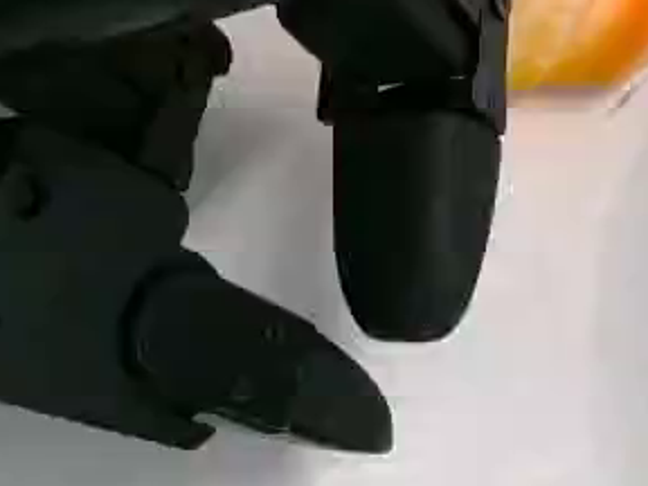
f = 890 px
Question: Tell me the distance from the viewpoint to the spot at [568, 343].
Answer: About 7.7 inches

Question: Could you estimate how far the spot at [325, 316] is from the camera?
Answer: About 7.1 inches

Question: Of the two, the spot at [442, 50] and the spot at [633, 86], which one is farther back?
Answer: The spot at [633, 86]

Question: The spot at [622, 460] — depth?
Answer: About 7.5 inches

Question: If I'm looking through this camera, how far away is the spot at [568, 399]?
Answer: About 7.5 inches

